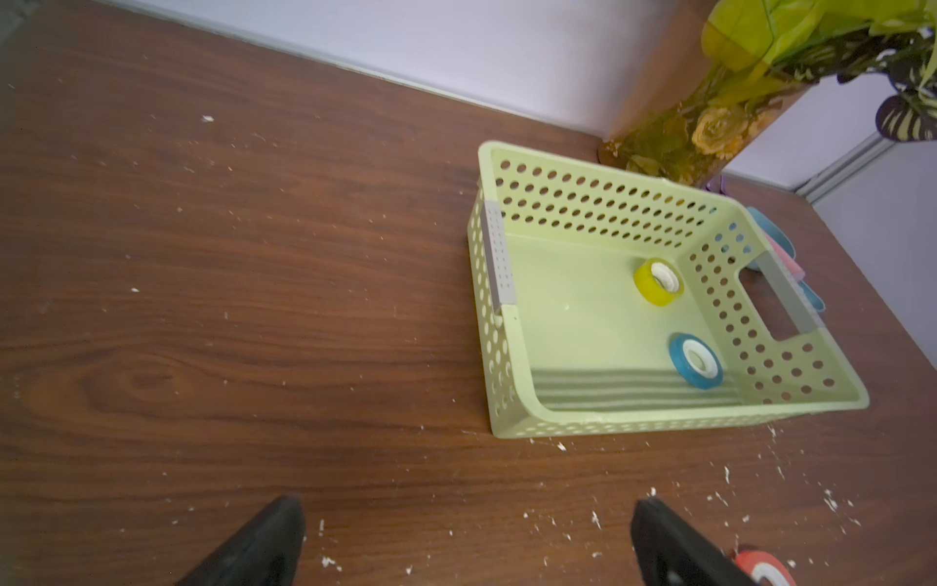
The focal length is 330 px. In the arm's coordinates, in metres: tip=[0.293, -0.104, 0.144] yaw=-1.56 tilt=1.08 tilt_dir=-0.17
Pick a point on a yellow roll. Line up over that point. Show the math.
Yellow roll: at (659, 282)
Where the gripper would land: (402, 524)
Gap right in the image: about 0.269 m
Gap up in the image: about 0.225 m
Image right, in the arm's axes = (cos(yaw), sin(yaw)) = (cos(-1.56), sin(-1.56)) = (0.011, -1.000)
Image up, in the arm's axes = (-sin(yaw), cos(yaw)) = (1.000, 0.011)
Move = gap right * image right + gap up * image up = 0.269 * (0.011, -1.000) + 0.225 * (1.000, 0.011) = (0.228, -0.267) m
New position = tip + move = (0.293, -0.104) + (0.228, -0.267) = (0.521, -0.371) m
Distance to move = sqrt(0.228^2 + (-0.267)^2) = 0.351 m
Already lined up (within 0.02 m)? 0.351 >= 0.02, so no
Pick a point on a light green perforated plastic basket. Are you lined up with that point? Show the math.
Light green perforated plastic basket: at (567, 224)
Where the gripper would land: (402, 524)
Gap right in the image: about 0.145 m
Gap up in the image: about 0.255 m
Image right, in the arm's axes = (cos(yaw), sin(yaw)) = (cos(-1.56), sin(-1.56)) = (0.011, -1.000)
Image up, in the arm's axes = (-sin(yaw), cos(yaw)) = (1.000, 0.011)
Move = gap right * image right + gap up * image up = 0.145 * (0.011, -1.000) + 0.255 * (1.000, 0.011) = (0.257, -0.142) m
New position = tip + move = (0.293, -0.104) + (0.257, -0.142) = (0.550, -0.246) m
Distance to move = sqrt(0.257^2 + (-0.142)^2) = 0.294 m
Lined up (within 0.02 m)? 0.294 >= 0.02, so no
